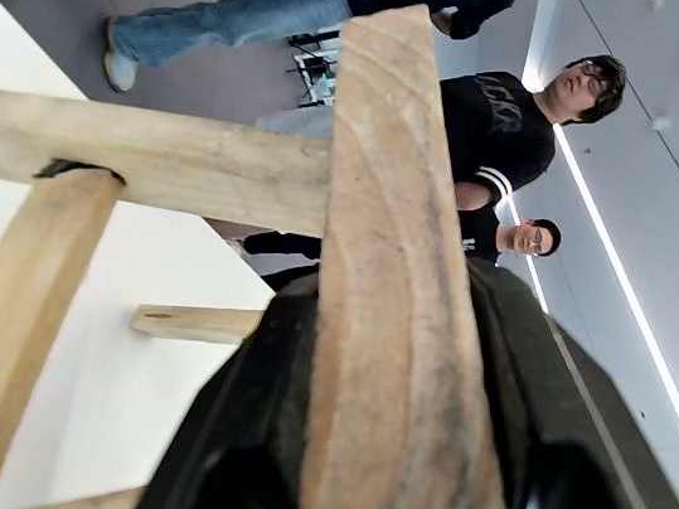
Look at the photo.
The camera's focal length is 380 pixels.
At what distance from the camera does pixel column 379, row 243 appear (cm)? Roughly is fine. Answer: Roughly 7 cm from the viewpoint.
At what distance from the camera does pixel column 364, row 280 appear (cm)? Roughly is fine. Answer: Roughly 7 cm from the viewpoint.
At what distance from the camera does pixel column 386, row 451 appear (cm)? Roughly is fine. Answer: Roughly 6 cm from the viewpoint.
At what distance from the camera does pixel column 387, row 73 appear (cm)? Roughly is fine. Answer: Roughly 10 cm from the viewpoint.
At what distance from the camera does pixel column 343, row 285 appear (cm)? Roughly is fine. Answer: Roughly 7 cm from the viewpoint.
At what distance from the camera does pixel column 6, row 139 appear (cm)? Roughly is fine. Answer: Roughly 12 cm from the viewpoint.
